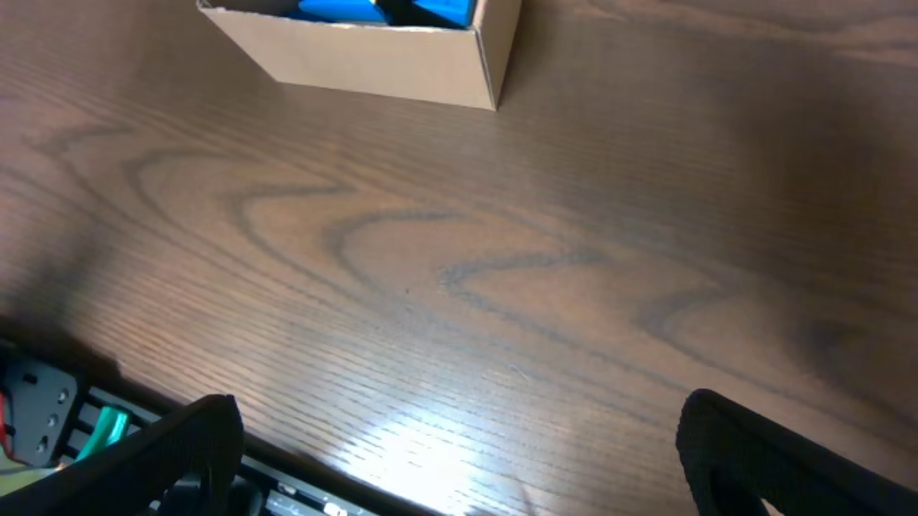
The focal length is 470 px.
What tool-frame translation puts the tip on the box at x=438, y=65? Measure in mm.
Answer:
left: 12, then up: 59, then forward: 253
